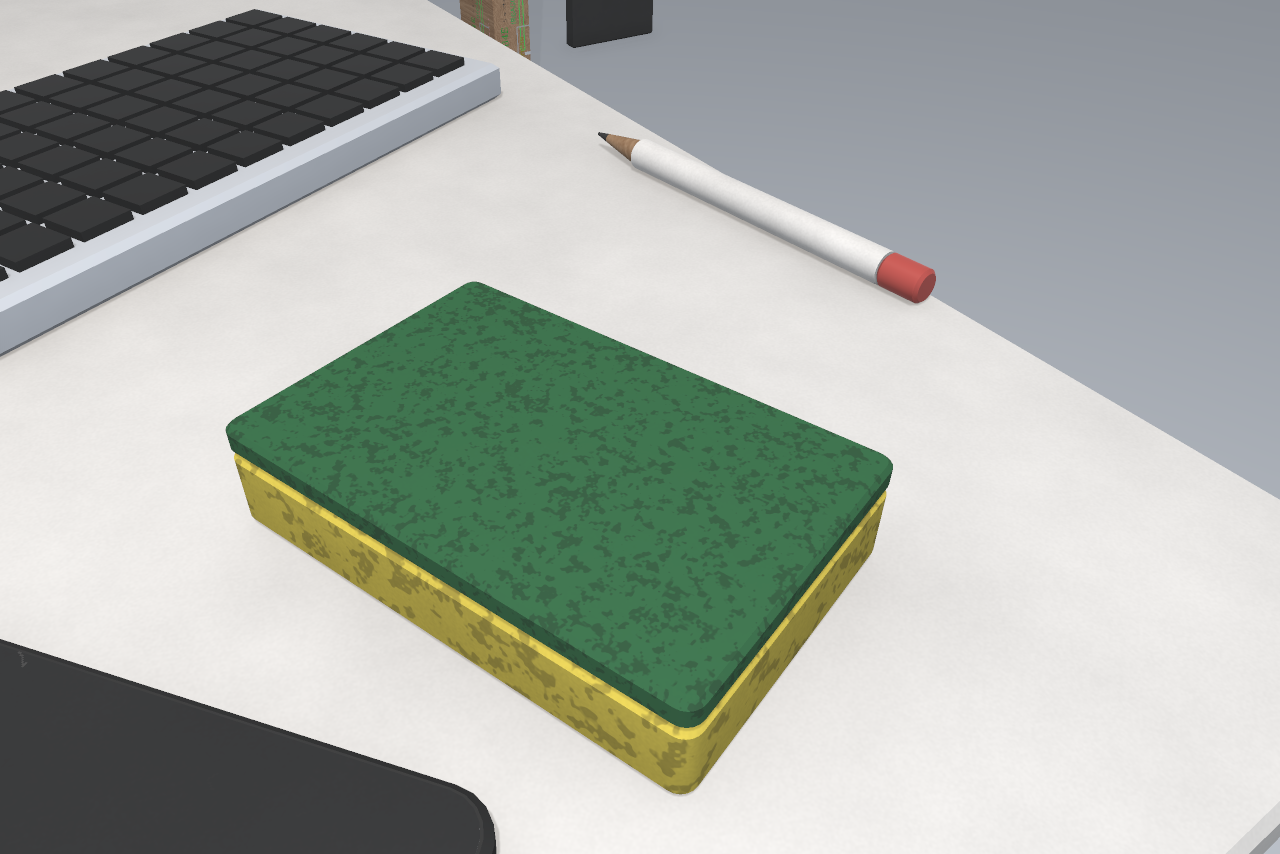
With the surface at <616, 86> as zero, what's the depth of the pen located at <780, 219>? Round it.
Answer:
Close to -80 in.
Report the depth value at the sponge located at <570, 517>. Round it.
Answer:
About 7 in.
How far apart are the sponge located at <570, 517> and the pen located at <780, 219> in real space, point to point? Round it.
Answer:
Somewhere around 6 in.
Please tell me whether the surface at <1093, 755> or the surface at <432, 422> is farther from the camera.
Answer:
That would be the surface at <432, 422>.
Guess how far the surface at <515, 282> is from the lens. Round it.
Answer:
Around 11 in.
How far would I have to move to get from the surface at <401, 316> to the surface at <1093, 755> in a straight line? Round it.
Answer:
approx 8 in
